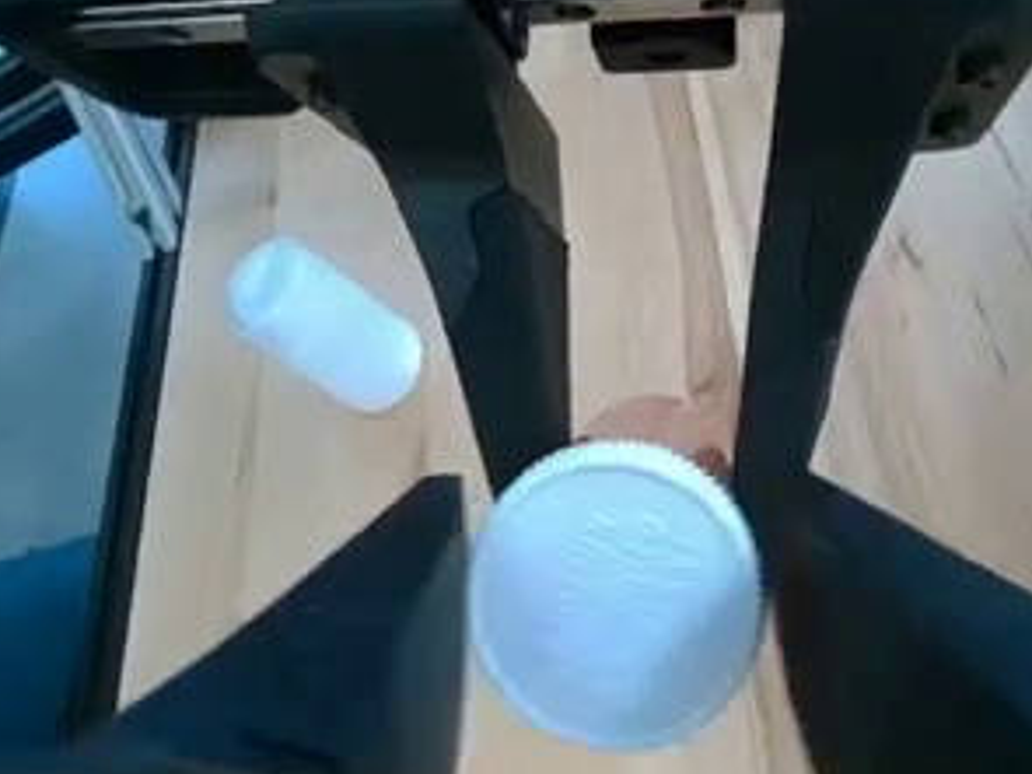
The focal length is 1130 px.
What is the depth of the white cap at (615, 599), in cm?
10.8
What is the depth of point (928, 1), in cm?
12.8
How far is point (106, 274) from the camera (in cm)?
201.2
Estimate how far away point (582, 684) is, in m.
0.106
